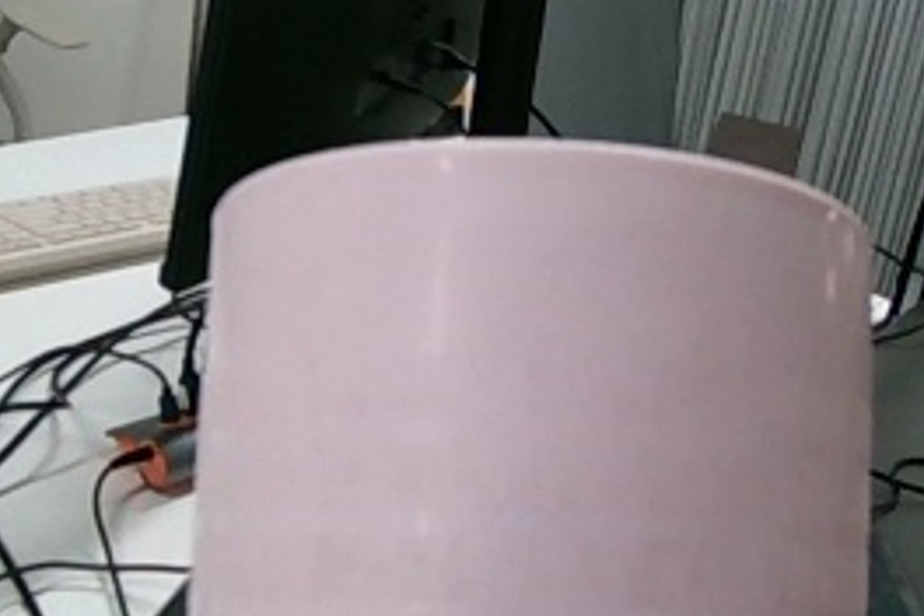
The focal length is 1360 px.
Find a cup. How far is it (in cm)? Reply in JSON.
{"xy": [533, 530], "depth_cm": 10.6}
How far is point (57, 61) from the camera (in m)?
2.46
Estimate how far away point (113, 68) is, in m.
2.57
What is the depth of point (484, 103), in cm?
93.3
